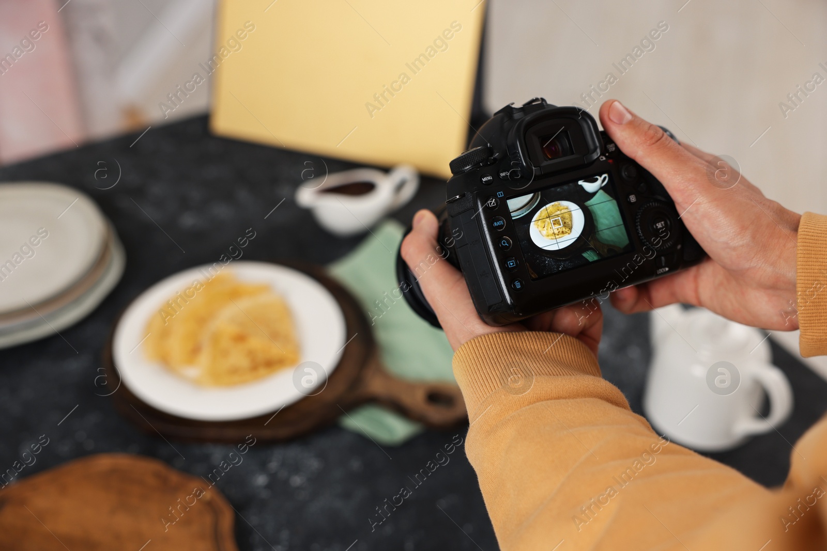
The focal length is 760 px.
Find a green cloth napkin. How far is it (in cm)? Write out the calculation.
Position in the image: (391, 332)
Edges: (376, 228), (405, 439)
Size in pixels = √((405 - 376)² + (439 - 228)²) = 213 px
Actual size ≈ 22.1 cm
Distance from the camera = focal length × actual size / size in pixels = 760 × 22.1 / 213 = 78.9 cm
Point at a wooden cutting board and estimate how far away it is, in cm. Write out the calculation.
Position in the image: (309, 409)
Edges: (118, 411), (458, 387)
Size in pixels = √((458 - 118)² + (411 - 387)²) = 341 px
Actual size ≈ 32.0 cm
Distance from the camera = focal length × actual size / size in pixels = 760 × 32.0 / 341 = 71.3 cm
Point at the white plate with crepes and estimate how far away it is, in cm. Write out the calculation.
Position in the image: (238, 396)
Edges: (116, 367), (344, 327)
Size in pixels = √((344 - 116)² + (367 - 327)²) = 231 px
Actual size ≈ 22.6 cm
Distance from the camera = focal length × actual size / size in pixels = 760 × 22.6 / 231 = 74.4 cm
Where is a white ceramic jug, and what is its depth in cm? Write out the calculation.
Position in the image: (711, 381)
Edges: (652, 323), (769, 430)
Size in pixels = √((769 - 652)² + (430 - 323)²) = 159 px
Actual size ≈ 14.1 cm
Distance from the camera = focal length × actual size / size in pixels = 760 × 14.1 / 159 = 67.4 cm
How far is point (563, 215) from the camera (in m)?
0.56
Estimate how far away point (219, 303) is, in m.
0.79
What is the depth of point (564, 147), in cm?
57.2
